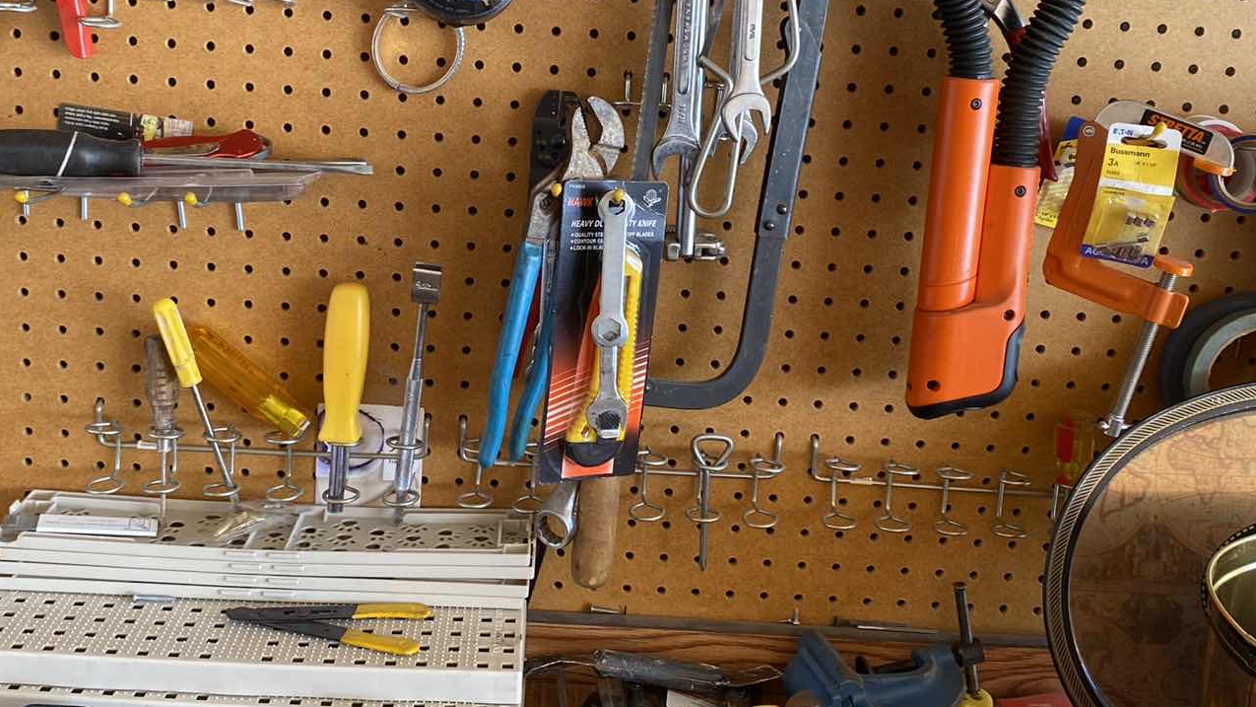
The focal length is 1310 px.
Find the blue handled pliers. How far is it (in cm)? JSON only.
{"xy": [529, 272], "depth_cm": 85.1}
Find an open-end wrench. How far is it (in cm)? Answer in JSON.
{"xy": [747, 33], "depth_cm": 83.2}
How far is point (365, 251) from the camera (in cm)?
93.2
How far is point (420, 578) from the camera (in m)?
0.909
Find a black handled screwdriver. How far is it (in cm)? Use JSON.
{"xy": [100, 156], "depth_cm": 84.0}
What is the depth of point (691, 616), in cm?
99.9
